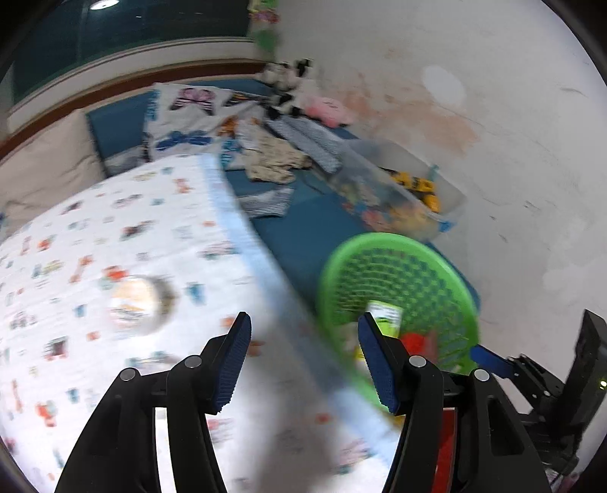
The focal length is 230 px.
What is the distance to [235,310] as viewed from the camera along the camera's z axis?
0.803 feet

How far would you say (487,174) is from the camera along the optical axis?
23.43 inches

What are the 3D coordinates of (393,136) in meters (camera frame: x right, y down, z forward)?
(0.391, -0.521, 0.855)

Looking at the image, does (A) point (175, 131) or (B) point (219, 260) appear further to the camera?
(A) point (175, 131)

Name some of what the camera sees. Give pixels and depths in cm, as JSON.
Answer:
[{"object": "printed bedsheet", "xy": [114, 234], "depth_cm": 26.8}, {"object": "small round tub", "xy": [132, 300], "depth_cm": 19.3}]

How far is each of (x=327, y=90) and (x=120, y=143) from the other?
1.08 metres

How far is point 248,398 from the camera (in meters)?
0.19

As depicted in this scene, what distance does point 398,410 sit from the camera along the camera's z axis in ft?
0.20

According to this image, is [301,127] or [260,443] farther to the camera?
[301,127]

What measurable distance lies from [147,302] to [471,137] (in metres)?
0.97

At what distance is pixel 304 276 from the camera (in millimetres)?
668

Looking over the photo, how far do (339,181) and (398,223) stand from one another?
0.953 feet

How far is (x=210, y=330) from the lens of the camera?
224 millimetres

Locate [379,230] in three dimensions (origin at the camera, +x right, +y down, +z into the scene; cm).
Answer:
(26.3, -9.5, 76.7)

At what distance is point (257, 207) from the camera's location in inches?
31.17

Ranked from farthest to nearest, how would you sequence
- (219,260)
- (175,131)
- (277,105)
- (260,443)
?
(277,105), (175,131), (219,260), (260,443)

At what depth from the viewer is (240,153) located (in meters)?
0.92

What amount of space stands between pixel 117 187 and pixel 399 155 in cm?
97.0
